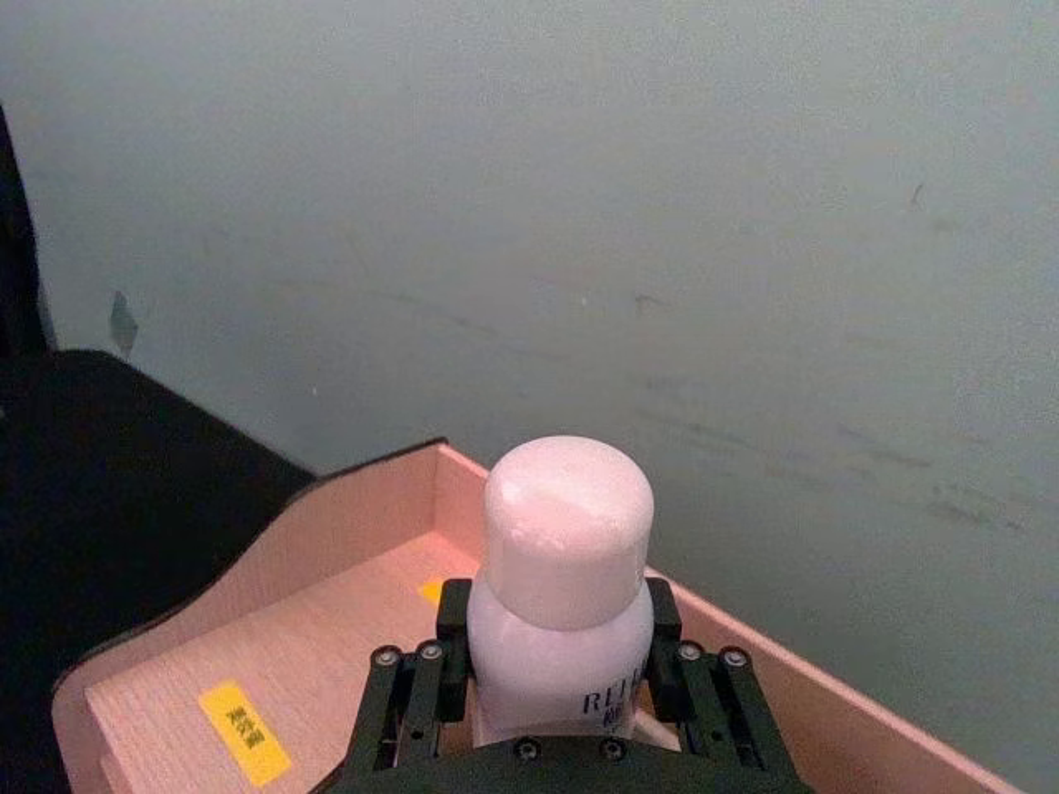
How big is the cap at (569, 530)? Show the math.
Physical size ≈ 3.8 cm
Endpoints: (569, 437), (569, 629)
Apparent size = 629 − 437 = 192 px
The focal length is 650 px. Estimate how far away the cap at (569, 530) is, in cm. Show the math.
Distance from the camera = focal length × physical size ÷ apparent size = 650 × 3.8 ÷ 192 = 12.9 cm
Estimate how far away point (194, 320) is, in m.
0.619
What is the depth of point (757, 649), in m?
0.233
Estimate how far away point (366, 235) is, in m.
0.440
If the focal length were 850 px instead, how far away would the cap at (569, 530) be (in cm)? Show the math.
Distance from the camera = focal length × physical size ÷ apparent size = 850 × 3.8 ÷ 192 = 16.8 cm
